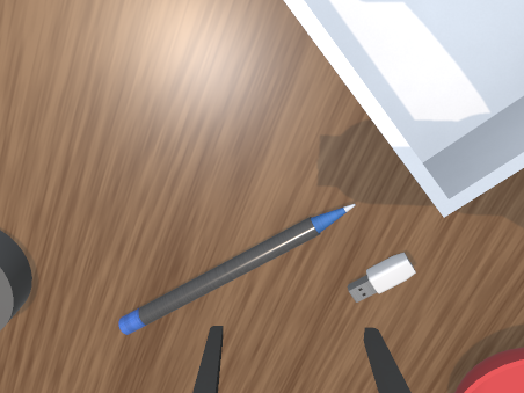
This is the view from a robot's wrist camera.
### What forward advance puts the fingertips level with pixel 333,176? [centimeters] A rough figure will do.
12 cm

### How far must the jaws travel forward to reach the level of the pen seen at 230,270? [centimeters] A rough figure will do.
11 cm

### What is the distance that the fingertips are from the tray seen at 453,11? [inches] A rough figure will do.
6 in

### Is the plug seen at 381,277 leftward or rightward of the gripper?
right

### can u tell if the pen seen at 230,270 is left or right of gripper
left

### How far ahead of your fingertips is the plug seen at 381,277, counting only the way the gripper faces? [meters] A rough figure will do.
0.11 m

